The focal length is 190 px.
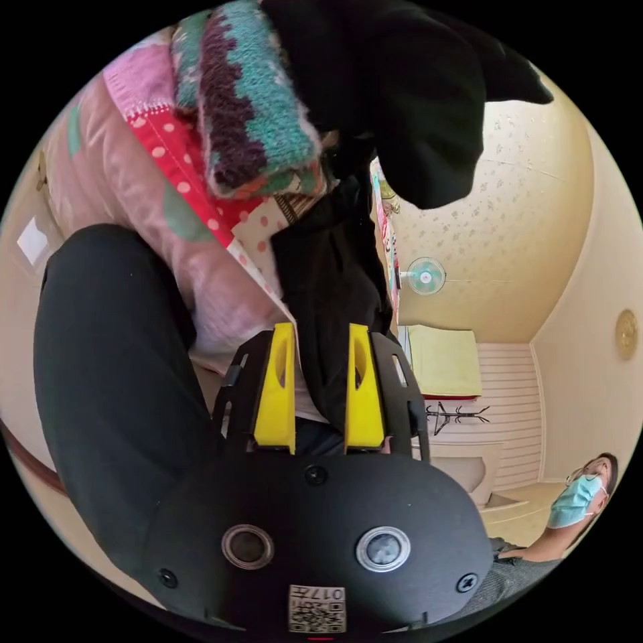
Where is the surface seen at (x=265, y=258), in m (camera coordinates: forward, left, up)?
(0.163, 0.054, 0.063)

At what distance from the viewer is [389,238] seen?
4.397ft

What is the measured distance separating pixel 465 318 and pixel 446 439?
1.714 meters

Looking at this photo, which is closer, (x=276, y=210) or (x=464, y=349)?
(x=276, y=210)

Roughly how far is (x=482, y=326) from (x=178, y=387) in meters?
3.373

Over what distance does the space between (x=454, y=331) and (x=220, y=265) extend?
3138mm

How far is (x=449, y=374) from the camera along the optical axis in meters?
2.195

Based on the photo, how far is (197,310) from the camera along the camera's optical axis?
178mm

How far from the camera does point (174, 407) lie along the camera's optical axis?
10.1 centimetres

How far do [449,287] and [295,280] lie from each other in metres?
2.470

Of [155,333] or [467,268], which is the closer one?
[155,333]

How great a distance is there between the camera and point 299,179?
0.492 ft

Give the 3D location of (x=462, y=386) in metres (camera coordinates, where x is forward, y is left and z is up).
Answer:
(2.064, -1.848, -0.793)

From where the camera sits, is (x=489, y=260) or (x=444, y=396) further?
(x=444, y=396)

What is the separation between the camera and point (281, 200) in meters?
0.166

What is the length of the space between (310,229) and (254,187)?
97 mm

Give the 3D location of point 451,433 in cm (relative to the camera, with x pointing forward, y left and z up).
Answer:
(195.1, -168.6, -140.2)

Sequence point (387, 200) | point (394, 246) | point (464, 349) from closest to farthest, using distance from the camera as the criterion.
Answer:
point (387, 200), point (394, 246), point (464, 349)

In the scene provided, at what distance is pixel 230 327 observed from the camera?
0.614 feet

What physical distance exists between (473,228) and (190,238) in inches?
86.74

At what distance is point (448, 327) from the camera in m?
2.564

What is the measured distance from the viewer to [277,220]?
0.541ft

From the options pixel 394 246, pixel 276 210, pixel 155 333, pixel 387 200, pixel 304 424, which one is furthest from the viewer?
pixel 394 246
